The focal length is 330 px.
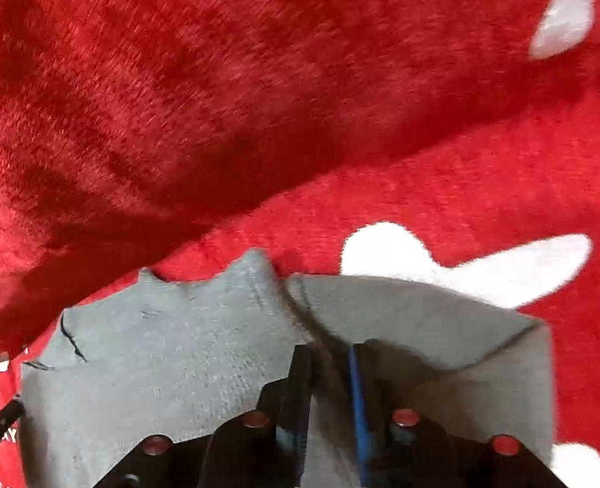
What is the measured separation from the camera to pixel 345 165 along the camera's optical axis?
0.15 m

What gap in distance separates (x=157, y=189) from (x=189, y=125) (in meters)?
0.04

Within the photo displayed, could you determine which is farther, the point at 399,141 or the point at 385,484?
the point at 399,141

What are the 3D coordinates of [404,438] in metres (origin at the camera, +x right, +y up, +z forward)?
(0.025, -0.048, 0.068)

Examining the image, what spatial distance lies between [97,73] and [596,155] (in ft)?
0.71

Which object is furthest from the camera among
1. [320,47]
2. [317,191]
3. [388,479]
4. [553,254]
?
[317,191]

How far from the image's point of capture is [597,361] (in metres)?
0.10

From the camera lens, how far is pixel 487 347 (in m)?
0.11

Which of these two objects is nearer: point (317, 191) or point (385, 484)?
point (385, 484)

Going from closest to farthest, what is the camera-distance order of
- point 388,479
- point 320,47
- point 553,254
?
1. point 388,479
2. point 320,47
3. point 553,254

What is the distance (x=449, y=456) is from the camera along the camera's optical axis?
2.28 inches

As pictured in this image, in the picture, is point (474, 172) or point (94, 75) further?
point (474, 172)

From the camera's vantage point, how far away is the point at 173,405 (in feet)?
0.49

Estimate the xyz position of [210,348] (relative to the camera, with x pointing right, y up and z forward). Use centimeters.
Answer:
(-4.5, -5.1, 15.4)

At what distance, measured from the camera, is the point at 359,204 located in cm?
16.6

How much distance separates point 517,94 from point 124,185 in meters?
0.17

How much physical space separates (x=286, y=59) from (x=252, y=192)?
80mm

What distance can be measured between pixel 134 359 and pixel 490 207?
21.9cm

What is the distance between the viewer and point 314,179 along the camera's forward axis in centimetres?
16.4

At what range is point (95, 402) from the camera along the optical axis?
0.18 metres

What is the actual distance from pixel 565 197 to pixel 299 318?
0.474ft

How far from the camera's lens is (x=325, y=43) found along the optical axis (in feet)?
0.27

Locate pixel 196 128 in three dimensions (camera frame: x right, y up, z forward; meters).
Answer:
(-0.036, 0.040, 0.105)
